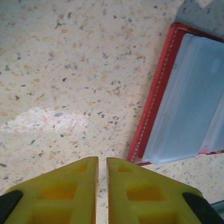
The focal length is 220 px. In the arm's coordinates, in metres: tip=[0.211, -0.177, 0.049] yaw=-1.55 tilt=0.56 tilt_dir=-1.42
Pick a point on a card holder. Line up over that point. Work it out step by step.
Card holder: pixel (207, 99)
Going straight down, the gripper lands at: (65, 125)
Error right in the picture: about 0.109 m
Error up in the picture: about -0.006 m (measured in the arm's xy plane; from this camera angle, the point appears above the landing spot)
Picture right, in the arm's axes = (cos(yaw), sin(yaw)) = (cos(-1.55), sin(-1.55)) = (0.021, -1.000)
Picture up, in the arm's axes = (-sin(yaw), cos(yaw)) = (1.000, 0.021)
Move = error right * picture right + error up * picture up = 0.109 * (0.021, -1.000) + (-0.006) * (1.000, 0.021) = (-0.004, -0.109) m
New position = tip + move = (0.211, -0.177) + (-0.004, -0.109) = (0.207, -0.286) m
Distance to move = sqrt((-0.004)^2 + (-0.109)^2) = 0.109 m
Lined up before the move (within 0.02 m)? 0.109 >= 0.02, so no
